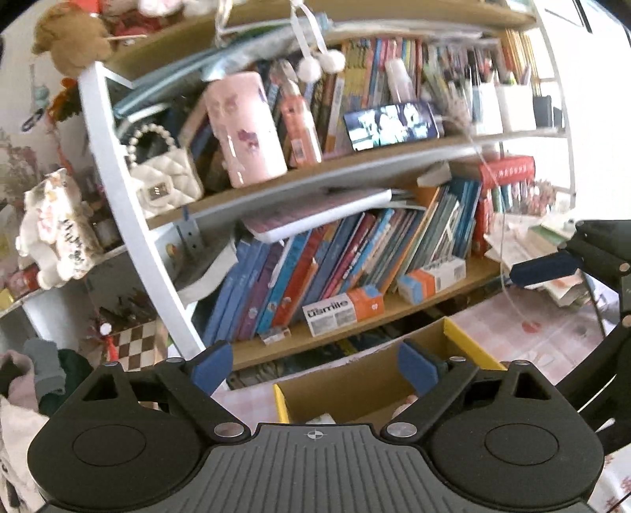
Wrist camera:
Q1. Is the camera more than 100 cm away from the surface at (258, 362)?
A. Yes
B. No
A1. B. No

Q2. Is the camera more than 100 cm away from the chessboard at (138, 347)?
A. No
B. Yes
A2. A. No

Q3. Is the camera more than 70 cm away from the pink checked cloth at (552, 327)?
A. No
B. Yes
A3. A. No

